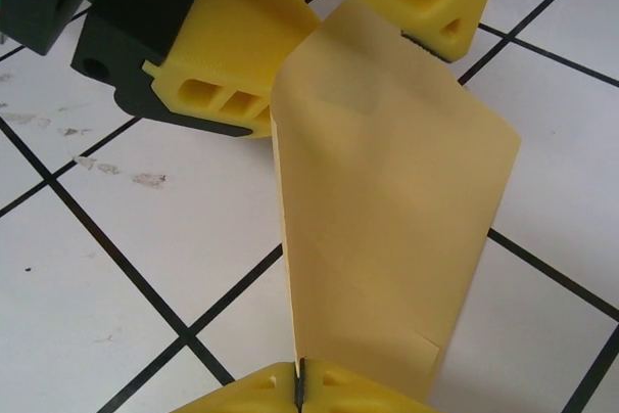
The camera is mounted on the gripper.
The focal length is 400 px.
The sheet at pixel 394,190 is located 3 in from the end effector's fingertips.
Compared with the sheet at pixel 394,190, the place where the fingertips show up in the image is lower.
